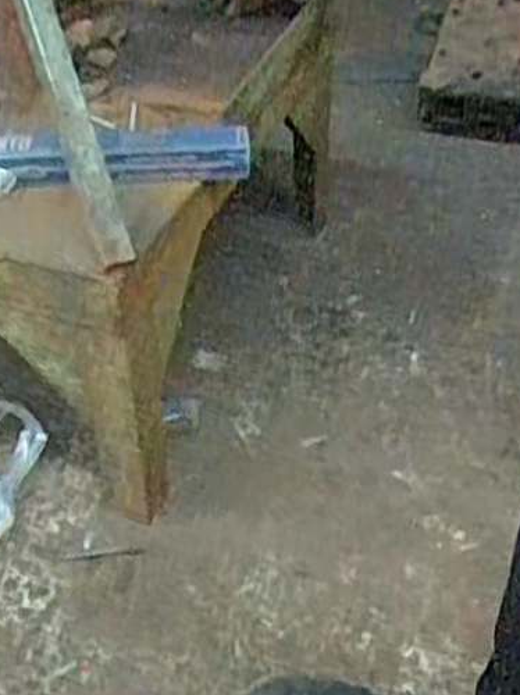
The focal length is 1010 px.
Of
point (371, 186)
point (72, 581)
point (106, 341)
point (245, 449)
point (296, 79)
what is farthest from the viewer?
point (371, 186)

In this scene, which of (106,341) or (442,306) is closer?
(106,341)

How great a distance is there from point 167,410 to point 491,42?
0.751m

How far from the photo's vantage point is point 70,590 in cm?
97.3

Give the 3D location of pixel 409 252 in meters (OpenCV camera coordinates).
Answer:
(0.205, -0.130, 1.421)

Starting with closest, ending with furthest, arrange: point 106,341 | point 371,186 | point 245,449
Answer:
point 106,341, point 245,449, point 371,186

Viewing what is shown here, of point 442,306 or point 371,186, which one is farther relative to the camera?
point 371,186

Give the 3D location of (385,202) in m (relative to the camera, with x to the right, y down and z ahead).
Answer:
(0.178, -0.205, 1.468)

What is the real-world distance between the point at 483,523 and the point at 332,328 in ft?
1.109

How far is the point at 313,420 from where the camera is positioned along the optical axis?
1.160 metres

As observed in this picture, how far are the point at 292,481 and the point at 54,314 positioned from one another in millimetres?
336

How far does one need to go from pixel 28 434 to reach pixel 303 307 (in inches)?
15.15

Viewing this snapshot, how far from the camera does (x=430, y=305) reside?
128.4 cm

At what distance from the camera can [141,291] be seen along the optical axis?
0.861m

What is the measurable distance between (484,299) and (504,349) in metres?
0.091

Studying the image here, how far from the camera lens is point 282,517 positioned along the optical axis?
1.025 meters

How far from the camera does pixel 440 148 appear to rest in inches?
61.88

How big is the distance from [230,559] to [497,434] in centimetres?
33.7

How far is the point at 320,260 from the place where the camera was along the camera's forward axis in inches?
52.38

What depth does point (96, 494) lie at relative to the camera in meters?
1.078

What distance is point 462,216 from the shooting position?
58.41 inches

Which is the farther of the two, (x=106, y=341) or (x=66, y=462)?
(x=66, y=462)

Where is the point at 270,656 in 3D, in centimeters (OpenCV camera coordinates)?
(1.0, 28.3, 90.5)
